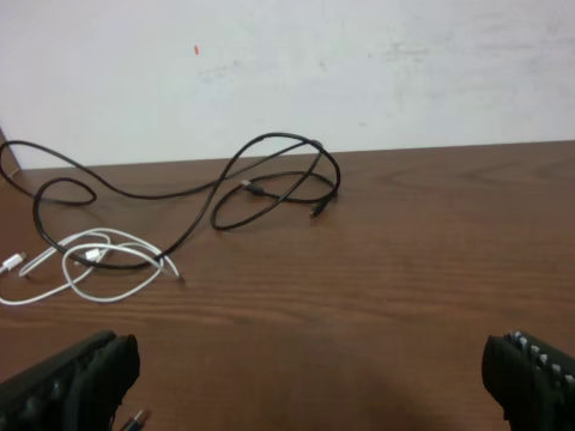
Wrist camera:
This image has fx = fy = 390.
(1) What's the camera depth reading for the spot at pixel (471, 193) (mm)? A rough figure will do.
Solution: 459 millimetres
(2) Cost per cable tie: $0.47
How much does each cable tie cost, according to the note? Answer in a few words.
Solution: $0.47 per cable tie
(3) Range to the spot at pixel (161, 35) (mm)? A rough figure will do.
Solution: 560 millimetres
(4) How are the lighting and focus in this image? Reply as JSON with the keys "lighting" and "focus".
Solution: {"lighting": "fairly even, moderate light", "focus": "slightly soft, but the cables are clear enough to make out"}
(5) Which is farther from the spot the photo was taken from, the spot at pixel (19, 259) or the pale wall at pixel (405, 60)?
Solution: the pale wall at pixel (405, 60)
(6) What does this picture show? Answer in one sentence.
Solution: It shows tangled black and white cables on a brown tabletop against a pale wall, seen between two dark gripper fingers.
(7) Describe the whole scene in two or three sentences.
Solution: A dark brown wooden-looking surface stretches across the view, with a pale wall behind it. Black and white cables lie loosely looped on the left side, while the right side is mostly bare. Dark gripper fingers show at the lower left and lower right edges.
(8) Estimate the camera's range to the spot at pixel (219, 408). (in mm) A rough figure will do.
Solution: 263 millimetres
